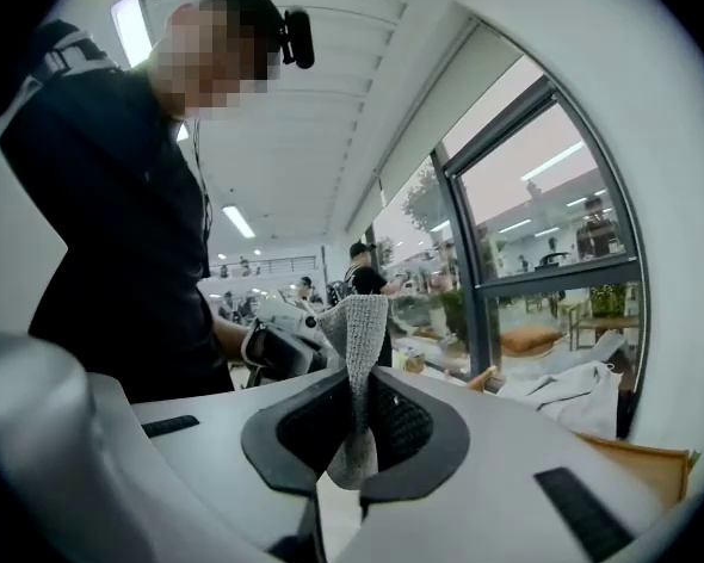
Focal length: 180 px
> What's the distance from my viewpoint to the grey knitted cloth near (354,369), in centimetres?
9.2 cm
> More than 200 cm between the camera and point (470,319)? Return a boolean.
false
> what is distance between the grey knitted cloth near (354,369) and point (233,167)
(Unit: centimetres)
270.3 cm
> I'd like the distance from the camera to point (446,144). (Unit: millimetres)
995 mm
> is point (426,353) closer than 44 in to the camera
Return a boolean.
false
